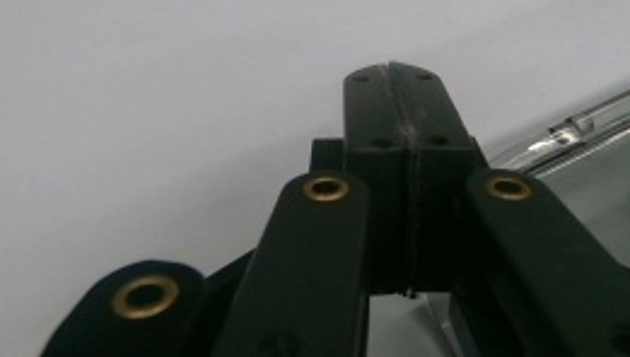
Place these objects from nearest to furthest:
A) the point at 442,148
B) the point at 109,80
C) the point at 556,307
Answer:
the point at 556,307, the point at 442,148, the point at 109,80

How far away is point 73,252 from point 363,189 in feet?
0.29

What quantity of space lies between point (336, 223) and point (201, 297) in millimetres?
20

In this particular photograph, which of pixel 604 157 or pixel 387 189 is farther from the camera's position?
pixel 604 157

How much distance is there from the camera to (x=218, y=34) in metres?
0.16

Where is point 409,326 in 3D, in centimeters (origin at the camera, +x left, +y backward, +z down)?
(-2.1, -11.5, 3.2)

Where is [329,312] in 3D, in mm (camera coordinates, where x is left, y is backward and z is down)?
(-2, -57, 14)

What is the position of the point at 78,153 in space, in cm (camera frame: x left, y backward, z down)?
(6.4, -14.7, -0.7)

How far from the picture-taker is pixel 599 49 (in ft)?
0.52

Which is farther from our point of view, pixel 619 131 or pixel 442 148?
pixel 619 131

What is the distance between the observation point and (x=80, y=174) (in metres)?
0.14

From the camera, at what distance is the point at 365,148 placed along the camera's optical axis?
8.7 cm

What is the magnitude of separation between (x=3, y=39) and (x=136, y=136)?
0.06 metres

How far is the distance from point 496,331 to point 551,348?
2.0cm

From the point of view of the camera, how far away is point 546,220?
0.228ft

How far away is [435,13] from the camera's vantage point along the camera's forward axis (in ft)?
0.55

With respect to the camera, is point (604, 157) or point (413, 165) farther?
point (604, 157)

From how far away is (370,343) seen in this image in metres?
0.12

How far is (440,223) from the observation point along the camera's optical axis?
8.6 centimetres

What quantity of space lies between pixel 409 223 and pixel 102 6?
13.5 cm

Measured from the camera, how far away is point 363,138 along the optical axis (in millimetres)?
89

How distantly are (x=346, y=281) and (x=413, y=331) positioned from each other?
6.0cm

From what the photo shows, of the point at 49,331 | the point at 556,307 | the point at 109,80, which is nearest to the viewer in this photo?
the point at 556,307
